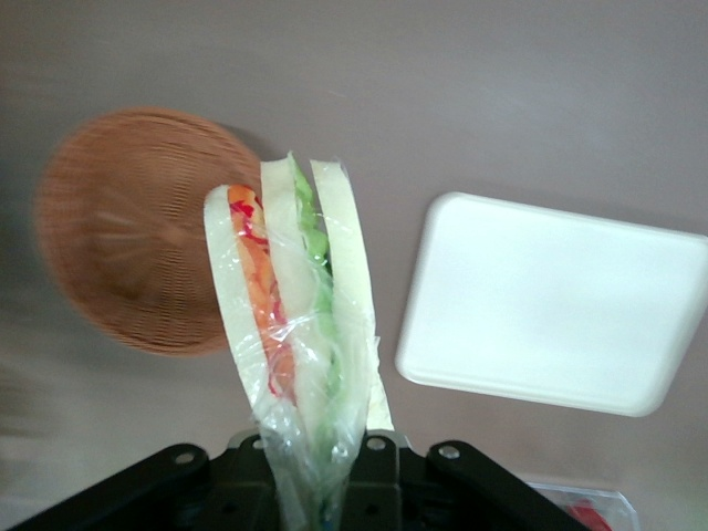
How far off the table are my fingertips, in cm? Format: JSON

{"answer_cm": 39.0}

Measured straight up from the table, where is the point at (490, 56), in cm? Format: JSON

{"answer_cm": 0.0}

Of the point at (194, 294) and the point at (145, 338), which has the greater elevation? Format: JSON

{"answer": "point at (145, 338)"}

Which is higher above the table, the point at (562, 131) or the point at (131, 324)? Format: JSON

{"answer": "point at (131, 324)"}

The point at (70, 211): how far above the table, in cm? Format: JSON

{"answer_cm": 3.3}

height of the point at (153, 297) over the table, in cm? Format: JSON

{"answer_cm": 1.5}

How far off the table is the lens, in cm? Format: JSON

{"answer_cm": 52.9}

